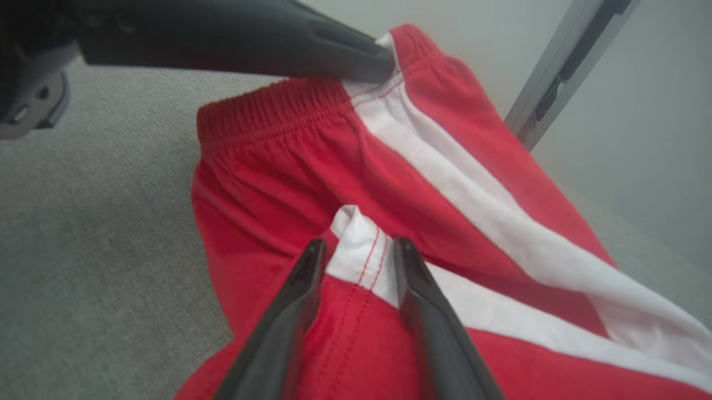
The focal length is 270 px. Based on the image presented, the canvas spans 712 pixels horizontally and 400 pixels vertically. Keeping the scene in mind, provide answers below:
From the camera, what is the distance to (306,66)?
0.257 ft

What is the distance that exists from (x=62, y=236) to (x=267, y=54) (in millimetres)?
150

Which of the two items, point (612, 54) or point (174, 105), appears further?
point (612, 54)

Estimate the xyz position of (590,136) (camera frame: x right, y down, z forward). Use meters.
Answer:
(0.371, -0.136, 0.420)

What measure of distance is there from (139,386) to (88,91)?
0.26 metres

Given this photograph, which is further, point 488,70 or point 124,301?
point 488,70

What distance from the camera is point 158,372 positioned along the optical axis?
0.331 ft

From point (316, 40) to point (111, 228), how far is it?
142mm

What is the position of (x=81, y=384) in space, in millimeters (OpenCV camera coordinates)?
(-103, 61, 97)

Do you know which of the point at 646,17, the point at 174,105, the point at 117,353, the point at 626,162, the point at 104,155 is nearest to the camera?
the point at 117,353

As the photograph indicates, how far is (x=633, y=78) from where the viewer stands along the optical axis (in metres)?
0.35

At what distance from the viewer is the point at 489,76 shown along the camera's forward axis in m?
0.47

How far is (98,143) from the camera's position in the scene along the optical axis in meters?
0.18

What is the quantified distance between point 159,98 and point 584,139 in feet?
1.87

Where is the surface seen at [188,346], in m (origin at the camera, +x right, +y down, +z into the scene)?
(-0.067, 0.049, 0.107)

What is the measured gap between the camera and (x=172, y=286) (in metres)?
0.12

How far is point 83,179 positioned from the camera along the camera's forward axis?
0.518 ft

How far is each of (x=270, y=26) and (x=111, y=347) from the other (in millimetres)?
130

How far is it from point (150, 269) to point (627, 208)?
2.012 ft

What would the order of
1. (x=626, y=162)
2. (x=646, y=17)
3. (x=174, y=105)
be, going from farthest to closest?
(x=626, y=162), (x=646, y=17), (x=174, y=105)

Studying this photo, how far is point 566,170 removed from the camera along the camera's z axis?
0.47m

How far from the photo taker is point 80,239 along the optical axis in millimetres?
133

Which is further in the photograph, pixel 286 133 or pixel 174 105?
pixel 174 105
